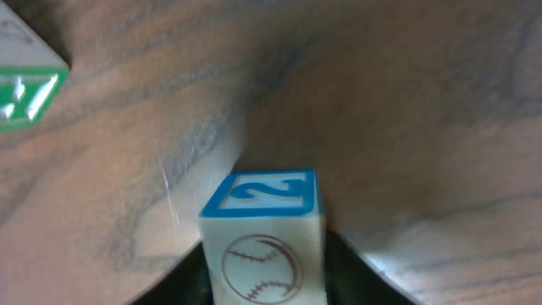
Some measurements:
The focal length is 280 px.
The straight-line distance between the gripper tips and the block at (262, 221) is 3.3 centimeters.
